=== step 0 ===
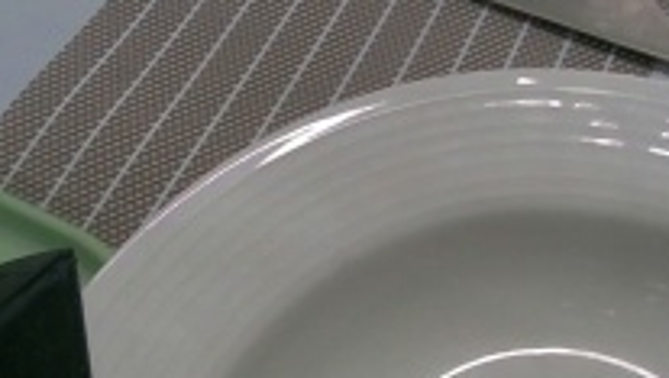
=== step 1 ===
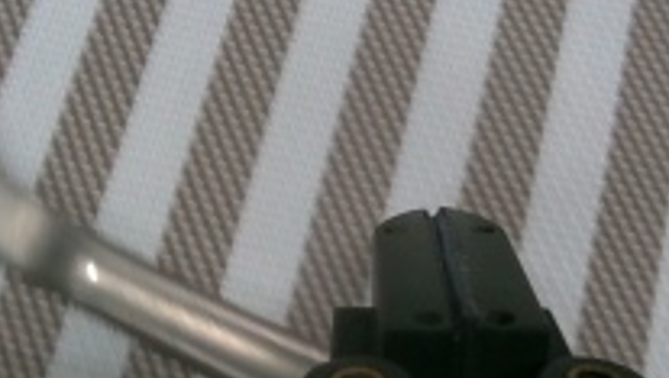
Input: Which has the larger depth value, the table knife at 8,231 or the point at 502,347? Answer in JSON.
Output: {"estimate": "table knife at 8,231"}
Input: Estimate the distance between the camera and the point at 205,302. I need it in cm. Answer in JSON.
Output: {"estimate_cm": 11.0}
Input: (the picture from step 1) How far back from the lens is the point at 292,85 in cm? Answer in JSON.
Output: {"estimate_cm": 12.0}
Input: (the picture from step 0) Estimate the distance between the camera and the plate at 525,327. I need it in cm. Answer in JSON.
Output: {"estimate_cm": 15.0}
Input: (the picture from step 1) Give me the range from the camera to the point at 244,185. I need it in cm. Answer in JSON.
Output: {"estimate_cm": 11.6}
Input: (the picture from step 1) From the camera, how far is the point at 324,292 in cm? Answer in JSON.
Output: {"estimate_cm": 11.1}
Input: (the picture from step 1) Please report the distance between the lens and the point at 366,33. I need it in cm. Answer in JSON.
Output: {"estimate_cm": 12.3}
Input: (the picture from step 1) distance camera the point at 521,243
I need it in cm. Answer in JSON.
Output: {"estimate_cm": 11.2}
